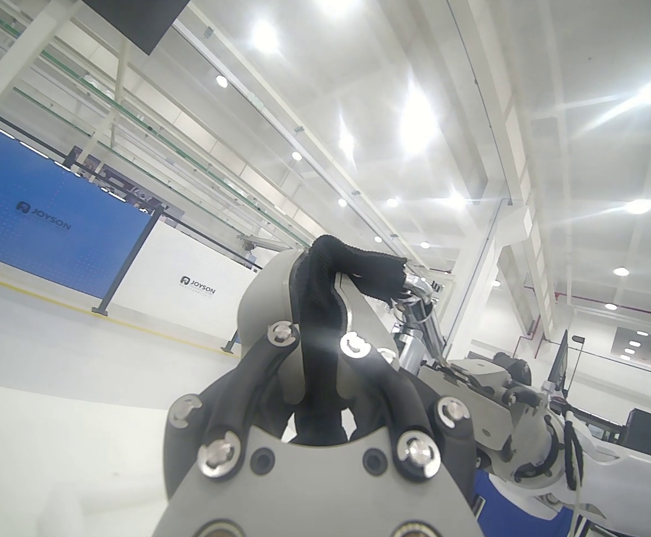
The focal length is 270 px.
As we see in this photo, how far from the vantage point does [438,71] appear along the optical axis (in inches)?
115.78

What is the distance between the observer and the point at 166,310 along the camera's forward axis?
112.69 inches

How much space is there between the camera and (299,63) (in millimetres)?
3533

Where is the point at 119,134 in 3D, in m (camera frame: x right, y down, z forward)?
(-3.802, -2.485, 4.713)

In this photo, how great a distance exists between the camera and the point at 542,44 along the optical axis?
7.525 feet

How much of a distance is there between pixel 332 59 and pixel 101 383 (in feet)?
13.32

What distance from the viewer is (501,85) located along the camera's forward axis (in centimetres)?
257.3

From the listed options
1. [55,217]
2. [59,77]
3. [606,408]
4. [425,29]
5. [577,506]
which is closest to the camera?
[577,506]

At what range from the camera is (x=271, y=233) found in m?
6.59

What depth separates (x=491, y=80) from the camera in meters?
2.49

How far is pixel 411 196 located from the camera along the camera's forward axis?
15.283 feet

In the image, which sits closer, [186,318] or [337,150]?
[186,318]

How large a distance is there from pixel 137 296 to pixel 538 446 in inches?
128.57

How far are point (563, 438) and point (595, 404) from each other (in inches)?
284.99

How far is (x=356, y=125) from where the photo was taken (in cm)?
398.3

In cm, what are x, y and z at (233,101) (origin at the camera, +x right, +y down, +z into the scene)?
(-157.5, -286.4, 453.6)

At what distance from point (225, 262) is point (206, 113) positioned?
11.175ft

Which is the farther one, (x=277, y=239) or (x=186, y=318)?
(x=277, y=239)

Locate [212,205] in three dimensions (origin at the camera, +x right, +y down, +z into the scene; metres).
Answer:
(-2.618, -1.452, 6.114)

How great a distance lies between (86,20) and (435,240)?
648.5 cm

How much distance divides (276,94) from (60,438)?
453.4 cm

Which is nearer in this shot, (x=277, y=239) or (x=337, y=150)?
(x=337, y=150)

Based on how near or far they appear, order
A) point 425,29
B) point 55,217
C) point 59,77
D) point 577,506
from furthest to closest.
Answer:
1. point 59,77
2. point 425,29
3. point 55,217
4. point 577,506
